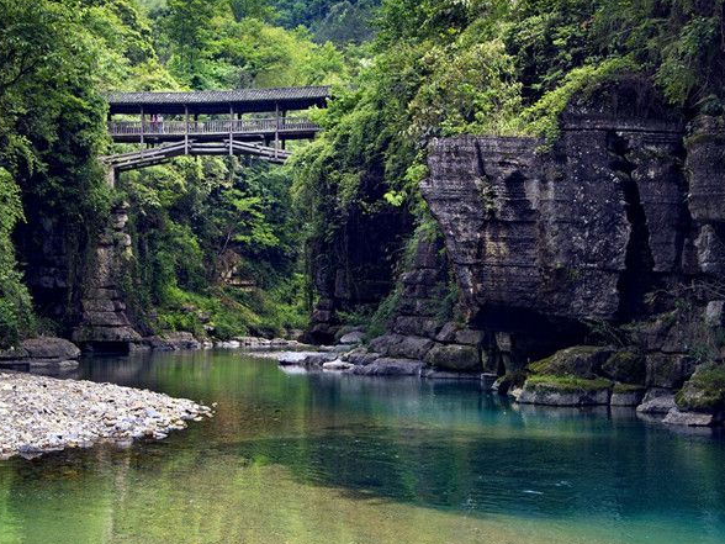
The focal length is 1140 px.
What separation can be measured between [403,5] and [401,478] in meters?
23.9

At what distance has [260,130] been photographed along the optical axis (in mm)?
48345

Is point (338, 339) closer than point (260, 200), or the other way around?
point (338, 339)

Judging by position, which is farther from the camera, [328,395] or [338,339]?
[338,339]

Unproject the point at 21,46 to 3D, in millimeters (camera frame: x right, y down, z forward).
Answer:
(-7205, -4771, 23844)

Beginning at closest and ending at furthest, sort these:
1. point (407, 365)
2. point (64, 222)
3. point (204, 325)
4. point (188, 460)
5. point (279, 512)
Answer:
point (279, 512)
point (188, 460)
point (407, 365)
point (64, 222)
point (204, 325)

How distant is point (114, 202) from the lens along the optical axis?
143 feet

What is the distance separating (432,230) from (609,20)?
7228 millimetres

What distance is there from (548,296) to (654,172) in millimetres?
3322

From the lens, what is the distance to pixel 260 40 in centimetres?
7285

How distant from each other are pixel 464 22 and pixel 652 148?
11.2 metres

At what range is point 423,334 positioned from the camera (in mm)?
32321

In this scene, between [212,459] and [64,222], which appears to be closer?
[212,459]

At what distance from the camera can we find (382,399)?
24.5 meters

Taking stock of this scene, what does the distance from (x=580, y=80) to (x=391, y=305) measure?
1281 centimetres

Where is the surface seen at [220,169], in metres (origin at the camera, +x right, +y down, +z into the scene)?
(-7.55, -5.43, 60.16)

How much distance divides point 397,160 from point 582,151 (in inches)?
423

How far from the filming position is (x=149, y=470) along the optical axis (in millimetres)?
14699

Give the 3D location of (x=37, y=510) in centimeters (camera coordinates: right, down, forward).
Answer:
(-353, 258, 1220)

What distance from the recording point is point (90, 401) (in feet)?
66.0

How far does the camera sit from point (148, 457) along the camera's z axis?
15.8 m

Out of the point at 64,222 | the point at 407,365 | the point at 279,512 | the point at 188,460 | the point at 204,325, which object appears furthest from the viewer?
the point at 204,325

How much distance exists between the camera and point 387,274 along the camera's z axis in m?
39.7
